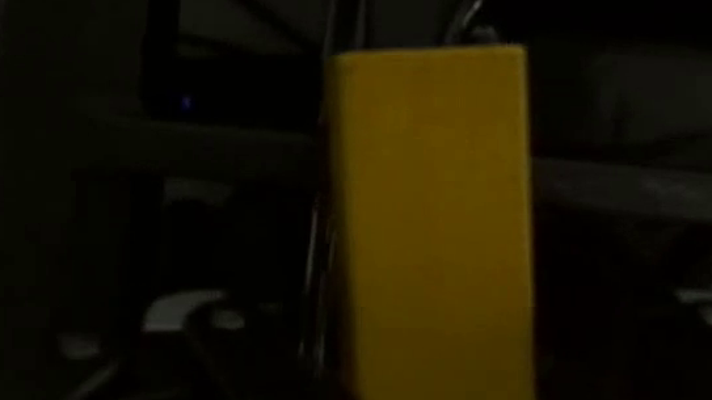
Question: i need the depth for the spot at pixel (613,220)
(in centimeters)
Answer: Close to 18.7 cm.

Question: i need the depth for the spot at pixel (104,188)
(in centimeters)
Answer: Close to 16.6 cm.

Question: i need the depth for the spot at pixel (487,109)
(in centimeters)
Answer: Close to 14.2 cm.

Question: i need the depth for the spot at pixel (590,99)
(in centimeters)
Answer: Close to 22.6 cm.

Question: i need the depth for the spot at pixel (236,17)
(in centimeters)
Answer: Close to 19.5 cm.

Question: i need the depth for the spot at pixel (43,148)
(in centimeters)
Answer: Close to 16.4 cm.

